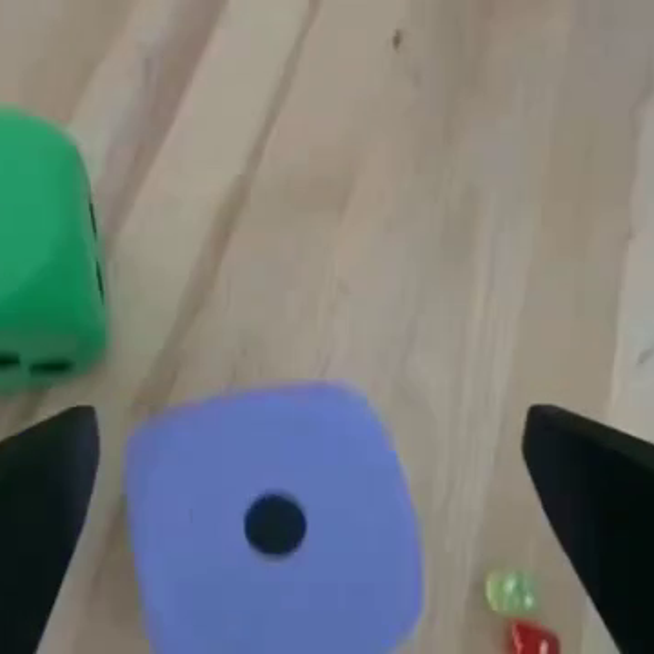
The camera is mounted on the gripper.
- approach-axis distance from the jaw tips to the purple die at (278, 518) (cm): 3
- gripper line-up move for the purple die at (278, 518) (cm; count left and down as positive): 0, 5
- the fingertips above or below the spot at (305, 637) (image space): above
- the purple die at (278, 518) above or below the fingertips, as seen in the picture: below
